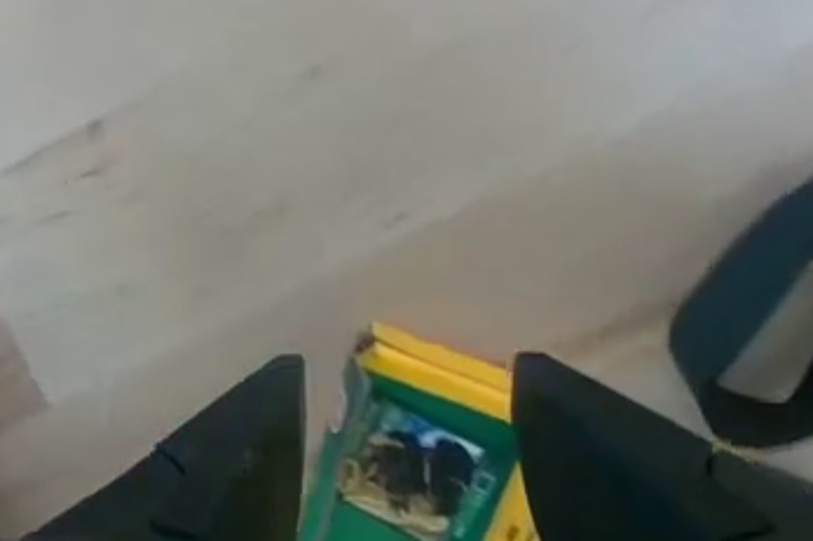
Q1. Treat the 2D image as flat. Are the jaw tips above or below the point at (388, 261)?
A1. below

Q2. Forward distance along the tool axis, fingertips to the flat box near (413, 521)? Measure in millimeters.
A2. approximately 14 millimeters

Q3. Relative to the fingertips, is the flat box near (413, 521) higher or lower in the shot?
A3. lower

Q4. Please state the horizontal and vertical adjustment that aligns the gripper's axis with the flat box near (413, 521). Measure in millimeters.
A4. right by 2 millimeters, then down by 36 millimeters

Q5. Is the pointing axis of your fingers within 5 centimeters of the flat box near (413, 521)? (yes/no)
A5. yes

